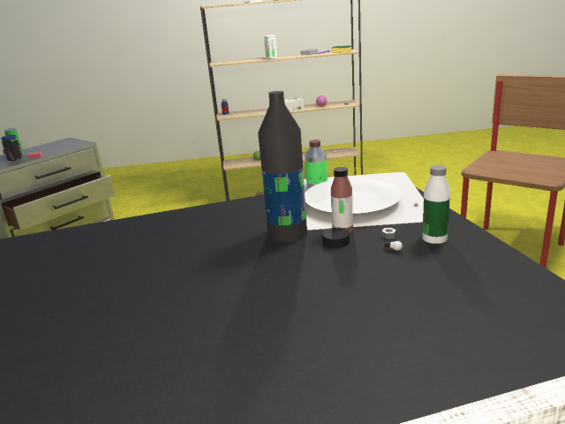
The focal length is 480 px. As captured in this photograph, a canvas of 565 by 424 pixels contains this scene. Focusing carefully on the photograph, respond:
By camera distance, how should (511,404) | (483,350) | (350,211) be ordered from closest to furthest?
(511,404), (483,350), (350,211)

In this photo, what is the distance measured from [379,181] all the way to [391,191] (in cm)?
6.7

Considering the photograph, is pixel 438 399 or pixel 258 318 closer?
pixel 438 399

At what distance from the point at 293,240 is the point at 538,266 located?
0.471 meters

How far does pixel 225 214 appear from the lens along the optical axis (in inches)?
47.85

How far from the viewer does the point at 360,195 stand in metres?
1.244

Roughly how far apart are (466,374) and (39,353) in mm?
636

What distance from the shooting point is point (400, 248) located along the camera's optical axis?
37.88 inches

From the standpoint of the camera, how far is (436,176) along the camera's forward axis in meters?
0.943

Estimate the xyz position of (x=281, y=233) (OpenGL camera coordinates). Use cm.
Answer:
(-0.3, -4.6, -103.7)

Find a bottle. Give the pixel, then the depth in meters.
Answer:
(282, 172), 0.981 meters

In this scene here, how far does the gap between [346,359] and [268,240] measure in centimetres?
41.5

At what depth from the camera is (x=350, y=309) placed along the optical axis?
0.800 meters

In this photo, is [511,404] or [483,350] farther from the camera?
[483,350]

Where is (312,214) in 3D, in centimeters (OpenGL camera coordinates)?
(7.4, -0.5, -117.0)

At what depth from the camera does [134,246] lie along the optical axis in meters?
1.088

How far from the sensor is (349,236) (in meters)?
1.011

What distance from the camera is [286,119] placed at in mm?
959
